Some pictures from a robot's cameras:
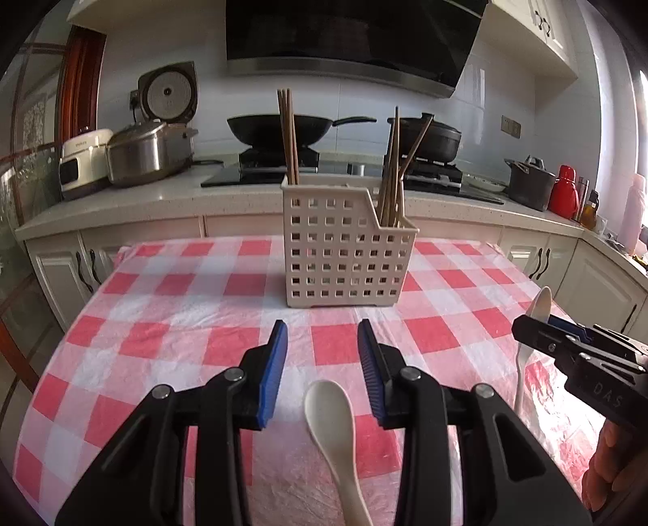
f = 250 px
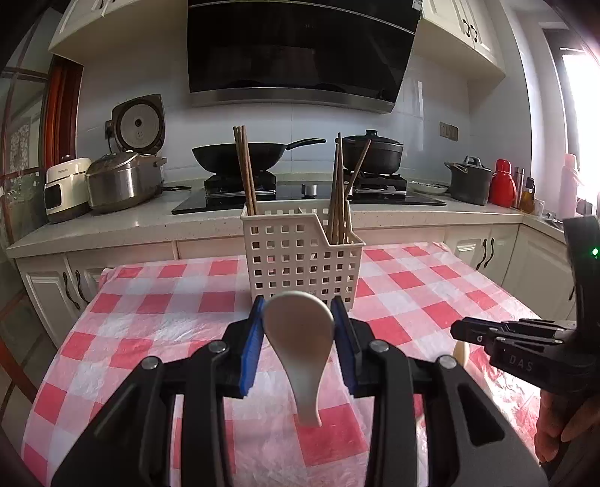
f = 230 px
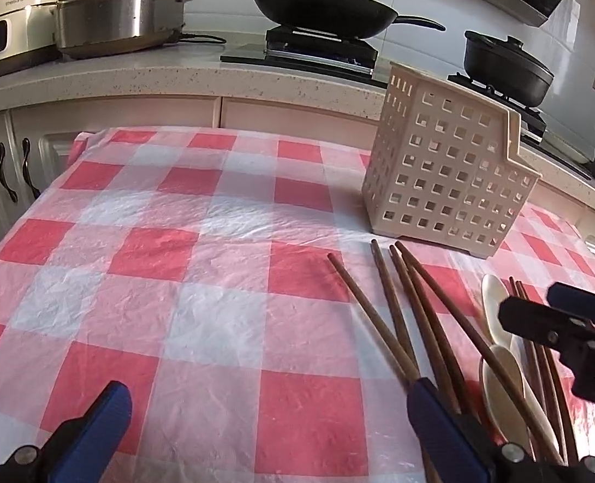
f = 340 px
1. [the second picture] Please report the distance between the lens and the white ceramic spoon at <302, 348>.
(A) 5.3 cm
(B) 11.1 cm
B
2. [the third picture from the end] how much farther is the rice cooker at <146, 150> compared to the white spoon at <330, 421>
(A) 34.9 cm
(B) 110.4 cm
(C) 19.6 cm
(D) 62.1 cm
A
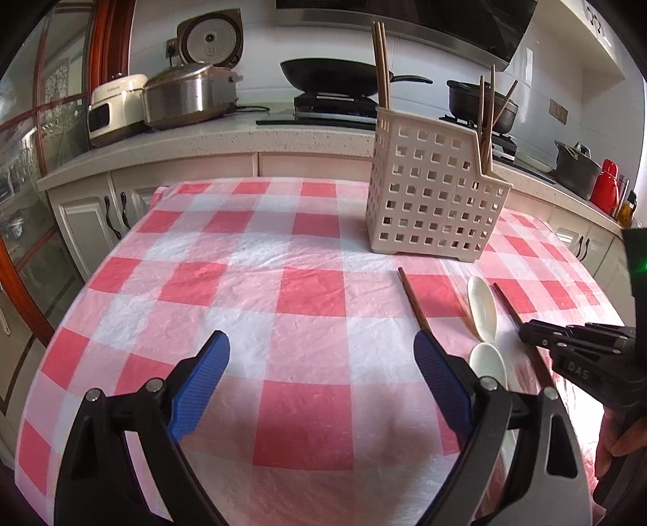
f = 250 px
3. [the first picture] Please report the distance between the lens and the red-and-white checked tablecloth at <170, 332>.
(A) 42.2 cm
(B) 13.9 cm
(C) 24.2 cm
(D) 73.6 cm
C
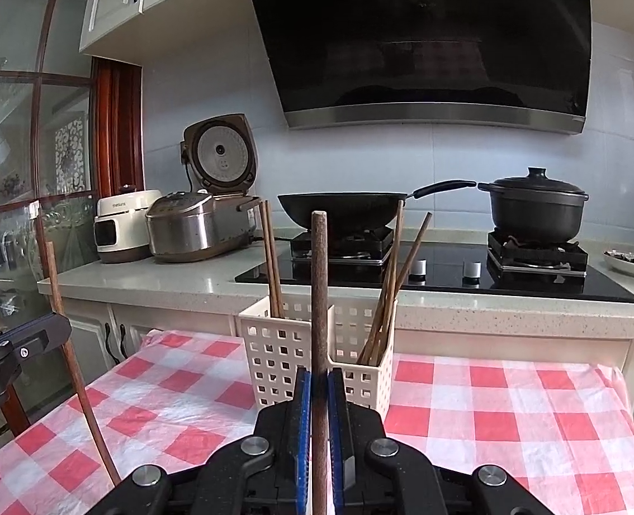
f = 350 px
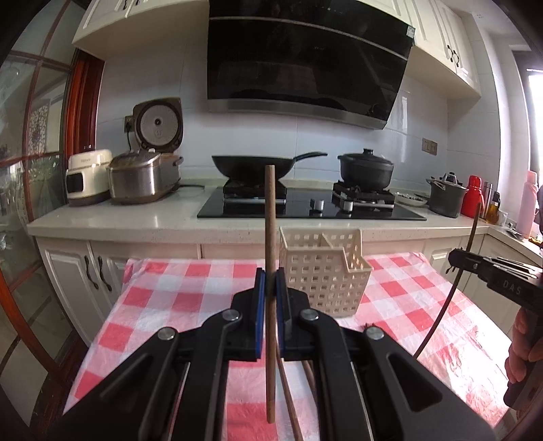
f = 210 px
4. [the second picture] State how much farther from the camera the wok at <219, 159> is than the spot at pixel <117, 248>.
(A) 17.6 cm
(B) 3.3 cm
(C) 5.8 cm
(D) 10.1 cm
A
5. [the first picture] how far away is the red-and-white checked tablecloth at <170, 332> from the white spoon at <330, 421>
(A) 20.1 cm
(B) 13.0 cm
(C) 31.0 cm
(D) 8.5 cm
A
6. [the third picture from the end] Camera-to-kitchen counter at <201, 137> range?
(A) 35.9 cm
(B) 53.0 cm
A
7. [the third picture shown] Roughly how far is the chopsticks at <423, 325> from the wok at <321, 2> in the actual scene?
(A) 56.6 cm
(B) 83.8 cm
A
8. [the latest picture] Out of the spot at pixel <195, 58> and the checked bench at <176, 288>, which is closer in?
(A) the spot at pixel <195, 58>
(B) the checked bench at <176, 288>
B
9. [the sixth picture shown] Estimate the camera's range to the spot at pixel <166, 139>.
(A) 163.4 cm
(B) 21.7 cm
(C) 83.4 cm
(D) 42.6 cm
C
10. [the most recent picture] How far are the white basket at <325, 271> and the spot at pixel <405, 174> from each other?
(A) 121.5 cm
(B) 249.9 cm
A
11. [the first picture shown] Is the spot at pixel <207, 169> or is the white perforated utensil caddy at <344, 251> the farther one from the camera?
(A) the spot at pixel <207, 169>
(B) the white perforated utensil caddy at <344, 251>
A
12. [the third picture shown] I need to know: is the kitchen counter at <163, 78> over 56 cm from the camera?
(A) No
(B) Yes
A
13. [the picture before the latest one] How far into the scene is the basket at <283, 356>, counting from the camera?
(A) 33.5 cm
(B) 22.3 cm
A
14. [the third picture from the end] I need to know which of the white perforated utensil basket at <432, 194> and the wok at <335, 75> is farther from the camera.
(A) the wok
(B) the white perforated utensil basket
A
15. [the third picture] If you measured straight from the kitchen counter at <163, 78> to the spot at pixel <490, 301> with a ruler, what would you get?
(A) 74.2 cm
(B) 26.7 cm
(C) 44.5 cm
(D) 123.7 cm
C
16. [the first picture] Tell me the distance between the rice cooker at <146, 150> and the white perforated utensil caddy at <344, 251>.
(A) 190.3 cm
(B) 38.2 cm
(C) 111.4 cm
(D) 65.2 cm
D
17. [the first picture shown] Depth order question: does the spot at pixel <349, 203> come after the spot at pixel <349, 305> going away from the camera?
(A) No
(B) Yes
A
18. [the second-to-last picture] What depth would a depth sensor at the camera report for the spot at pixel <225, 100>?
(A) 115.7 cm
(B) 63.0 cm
A
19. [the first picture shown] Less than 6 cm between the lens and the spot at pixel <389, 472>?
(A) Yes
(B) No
B
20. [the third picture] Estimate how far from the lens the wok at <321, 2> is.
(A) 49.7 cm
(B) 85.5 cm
A
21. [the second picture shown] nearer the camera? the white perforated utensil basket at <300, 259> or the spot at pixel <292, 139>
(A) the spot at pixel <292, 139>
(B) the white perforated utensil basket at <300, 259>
B
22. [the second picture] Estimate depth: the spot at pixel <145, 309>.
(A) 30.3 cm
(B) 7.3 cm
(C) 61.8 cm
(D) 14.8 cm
A
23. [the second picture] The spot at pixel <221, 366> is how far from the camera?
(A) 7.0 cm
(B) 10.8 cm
A
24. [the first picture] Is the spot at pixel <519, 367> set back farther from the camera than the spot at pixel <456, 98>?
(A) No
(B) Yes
A
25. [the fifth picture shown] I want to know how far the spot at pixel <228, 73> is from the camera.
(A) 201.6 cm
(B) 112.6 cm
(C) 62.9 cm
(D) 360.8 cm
B
